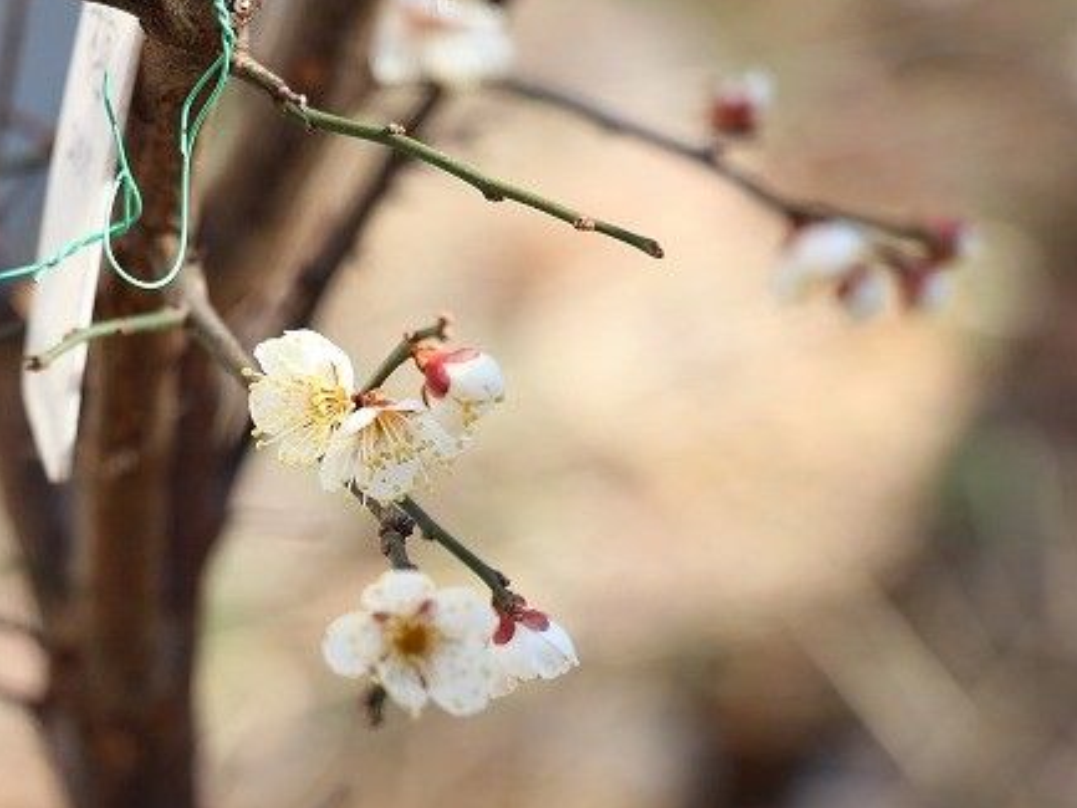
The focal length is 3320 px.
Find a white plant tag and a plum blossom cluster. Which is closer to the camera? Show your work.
White plant tag: at (78, 217), depth ≈ 50.0 cm
Plum blossom cluster: at (384, 473), depth ≈ 45.1 cm
Depths: 45.1 < 50.0
Answer: plum blossom cluster
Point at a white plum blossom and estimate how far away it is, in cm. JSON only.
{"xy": [419, 645], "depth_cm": 47.7}
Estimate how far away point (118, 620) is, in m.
0.601
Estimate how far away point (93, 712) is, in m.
0.627
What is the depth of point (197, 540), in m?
0.628
